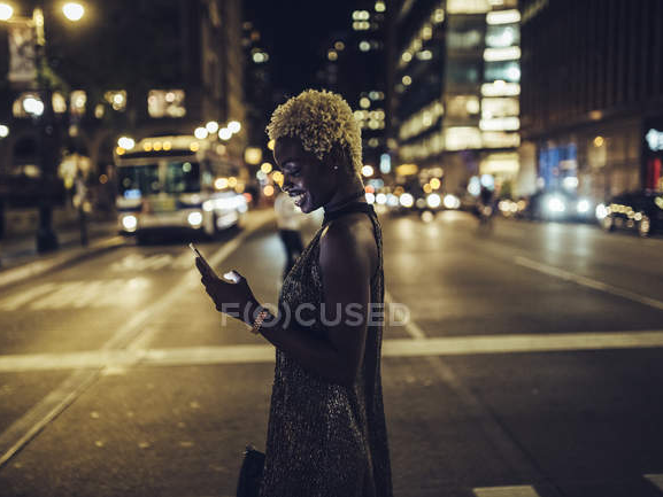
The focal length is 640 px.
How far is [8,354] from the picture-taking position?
706cm

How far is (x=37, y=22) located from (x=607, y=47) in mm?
39968

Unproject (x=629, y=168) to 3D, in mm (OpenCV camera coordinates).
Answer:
(19832, -5361, 43492)

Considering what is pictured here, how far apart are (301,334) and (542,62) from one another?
6100 cm

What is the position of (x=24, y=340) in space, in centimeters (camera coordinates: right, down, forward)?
(-371, 111, 772)

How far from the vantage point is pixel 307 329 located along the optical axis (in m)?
1.87

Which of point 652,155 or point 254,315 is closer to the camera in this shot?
point 254,315

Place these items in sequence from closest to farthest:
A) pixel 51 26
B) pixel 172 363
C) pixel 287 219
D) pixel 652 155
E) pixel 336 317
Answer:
1. pixel 336 317
2. pixel 172 363
3. pixel 287 219
4. pixel 51 26
5. pixel 652 155

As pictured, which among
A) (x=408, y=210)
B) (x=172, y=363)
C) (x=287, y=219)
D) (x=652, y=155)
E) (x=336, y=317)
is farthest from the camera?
(x=408, y=210)

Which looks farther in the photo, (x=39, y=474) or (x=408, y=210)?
(x=408, y=210)

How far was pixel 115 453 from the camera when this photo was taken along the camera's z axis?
4306 mm

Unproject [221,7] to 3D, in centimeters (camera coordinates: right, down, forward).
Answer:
(-1339, -2927, 7795)

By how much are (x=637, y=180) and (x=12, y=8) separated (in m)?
38.4

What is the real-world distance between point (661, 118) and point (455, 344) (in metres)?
37.8

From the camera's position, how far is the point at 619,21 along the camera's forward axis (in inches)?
1717

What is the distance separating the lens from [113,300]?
10.6 m

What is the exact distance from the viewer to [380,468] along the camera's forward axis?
82.5 inches

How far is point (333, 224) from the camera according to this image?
5.99ft

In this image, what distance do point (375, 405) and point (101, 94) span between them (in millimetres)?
33492

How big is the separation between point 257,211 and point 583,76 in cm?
2798

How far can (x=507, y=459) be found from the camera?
4.20m

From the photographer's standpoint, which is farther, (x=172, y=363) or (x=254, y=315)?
(x=172, y=363)

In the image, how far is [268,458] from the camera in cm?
203
